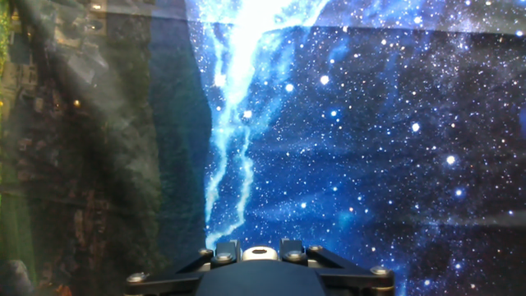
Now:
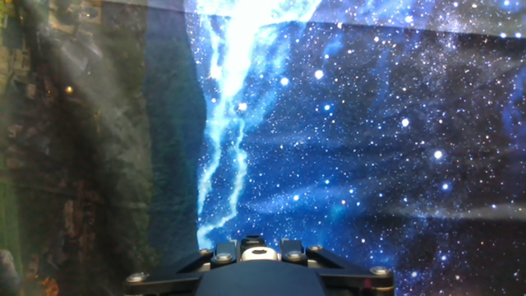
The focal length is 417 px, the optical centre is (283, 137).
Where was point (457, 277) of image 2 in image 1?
[472, 286]
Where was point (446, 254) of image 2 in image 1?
[461, 262]
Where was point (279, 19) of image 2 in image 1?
[283, 24]
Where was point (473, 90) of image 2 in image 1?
[488, 92]
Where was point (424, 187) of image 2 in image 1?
[436, 194]
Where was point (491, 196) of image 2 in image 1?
[507, 202]
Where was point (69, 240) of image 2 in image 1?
[80, 249]
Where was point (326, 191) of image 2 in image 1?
[334, 198]
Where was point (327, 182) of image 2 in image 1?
[335, 189]
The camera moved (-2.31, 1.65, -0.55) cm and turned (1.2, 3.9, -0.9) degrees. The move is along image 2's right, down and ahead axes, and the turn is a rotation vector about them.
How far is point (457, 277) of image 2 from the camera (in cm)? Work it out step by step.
Same point in image 1: (472, 286)
Lens distortion: small
Corrected for the turn = (472, 286) rotated by (-1.2, -3.9, 0.9) degrees = (438, 294)
Shift in x = 438 - 457 = -19 px
Pixels from centre = 438 - 283 = 155 px
Depth = (focal length · move right - pixels from centre · move ahead) / shift = (417 · (-2.31) - 155 · (-0.55)) / (-19) = (-963.27 - (-85.25)) / (-19) = -878.02 / (-19) = 46.2 cm
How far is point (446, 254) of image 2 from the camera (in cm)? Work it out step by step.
Same point in image 1: (461, 262)
Lens distortion: small
Corrected for the turn = (461, 262) rotated by (-1.2, -3.9, 0.9) degrees = (427, 271)
Shift in x = 427 - 446 = -19 px
Pixels from centre = 427 - 283 = 144 px
Depth = (focal length · move right - pixels from centre · move ahead) / shift = (417 · (-2.31) - 144 · (-0.55)) / (-19) = (-963.27 - (-79.2)) / (-19) = -884.07 / (-19) = 46.5 cm
